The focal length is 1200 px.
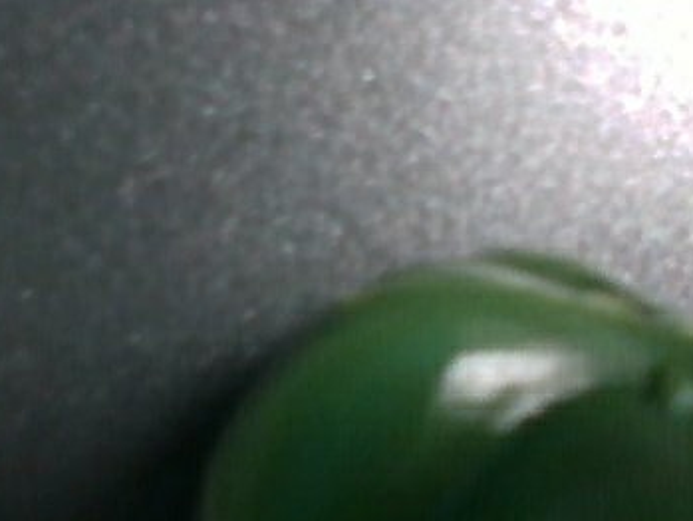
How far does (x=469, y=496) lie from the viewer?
5.5 centimetres

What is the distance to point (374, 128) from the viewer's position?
87 millimetres

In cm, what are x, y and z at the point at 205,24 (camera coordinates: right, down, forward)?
(-1.0, -1.7, 8.6)

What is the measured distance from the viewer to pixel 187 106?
8.6 centimetres

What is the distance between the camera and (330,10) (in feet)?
0.28

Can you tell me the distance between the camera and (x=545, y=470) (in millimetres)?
54

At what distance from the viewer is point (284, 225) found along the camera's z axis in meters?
0.09

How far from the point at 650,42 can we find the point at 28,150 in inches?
1.76

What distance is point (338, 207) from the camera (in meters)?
0.09

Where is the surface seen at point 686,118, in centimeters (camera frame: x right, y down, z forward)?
(2.4, -1.0, 8.8)

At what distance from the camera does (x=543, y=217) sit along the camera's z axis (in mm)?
87

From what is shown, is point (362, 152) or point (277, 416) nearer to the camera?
point (277, 416)

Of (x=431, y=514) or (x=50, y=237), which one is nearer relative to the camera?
(x=431, y=514)

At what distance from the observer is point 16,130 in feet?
0.28

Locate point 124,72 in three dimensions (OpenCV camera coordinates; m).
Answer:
(-0.016, -0.013, 0.086)

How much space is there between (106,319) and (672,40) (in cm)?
4.5

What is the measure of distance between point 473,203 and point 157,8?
0.03m

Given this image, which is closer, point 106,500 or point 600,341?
point 600,341

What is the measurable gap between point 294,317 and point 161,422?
0.01m
